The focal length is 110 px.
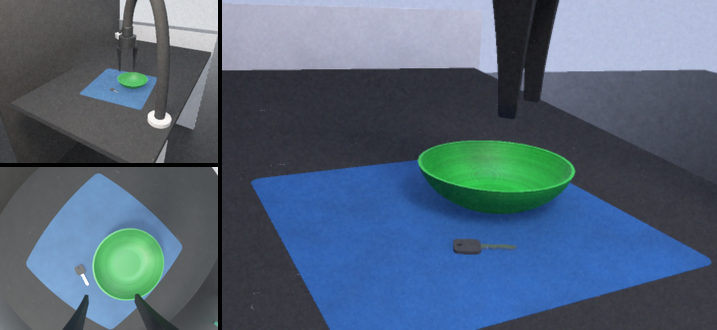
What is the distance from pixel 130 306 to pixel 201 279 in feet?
0.900

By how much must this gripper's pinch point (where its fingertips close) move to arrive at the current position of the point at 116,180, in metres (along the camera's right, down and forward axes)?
(0.014, -0.250, 0.099)

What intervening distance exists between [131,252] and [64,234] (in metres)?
0.164

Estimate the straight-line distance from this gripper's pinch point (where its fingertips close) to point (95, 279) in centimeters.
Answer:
7.4

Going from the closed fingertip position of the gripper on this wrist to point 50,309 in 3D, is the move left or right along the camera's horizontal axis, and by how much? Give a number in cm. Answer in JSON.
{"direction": "left", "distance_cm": 17.8}

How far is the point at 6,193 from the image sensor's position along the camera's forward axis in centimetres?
24.4

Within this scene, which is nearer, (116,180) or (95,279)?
(95,279)

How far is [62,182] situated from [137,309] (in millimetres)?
407

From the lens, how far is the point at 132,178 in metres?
0.238

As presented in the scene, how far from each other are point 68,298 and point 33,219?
0.753ft

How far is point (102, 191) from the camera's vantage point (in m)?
0.236

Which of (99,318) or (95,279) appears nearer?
(95,279)

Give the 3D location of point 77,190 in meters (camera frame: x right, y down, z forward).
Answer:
(-0.079, -0.148, 0.233)

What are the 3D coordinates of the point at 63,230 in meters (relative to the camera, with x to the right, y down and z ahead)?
(-0.108, -0.044, 0.235)

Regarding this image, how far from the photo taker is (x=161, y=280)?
25.2 centimetres

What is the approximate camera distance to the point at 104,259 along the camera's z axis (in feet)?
0.756

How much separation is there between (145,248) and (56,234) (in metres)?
0.211

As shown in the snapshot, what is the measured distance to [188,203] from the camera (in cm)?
24.9

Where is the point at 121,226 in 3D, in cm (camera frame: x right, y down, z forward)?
(3.0, -5.2, 24.1)

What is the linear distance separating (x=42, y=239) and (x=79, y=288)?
0.518ft

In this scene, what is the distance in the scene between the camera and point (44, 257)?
235 mm

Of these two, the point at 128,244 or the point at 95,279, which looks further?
the point at 128,244

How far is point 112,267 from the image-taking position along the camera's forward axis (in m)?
0.240

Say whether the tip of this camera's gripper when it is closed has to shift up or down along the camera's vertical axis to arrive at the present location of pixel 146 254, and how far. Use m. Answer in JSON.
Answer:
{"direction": "up", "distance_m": 0.057}

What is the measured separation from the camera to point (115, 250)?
238 millimetres
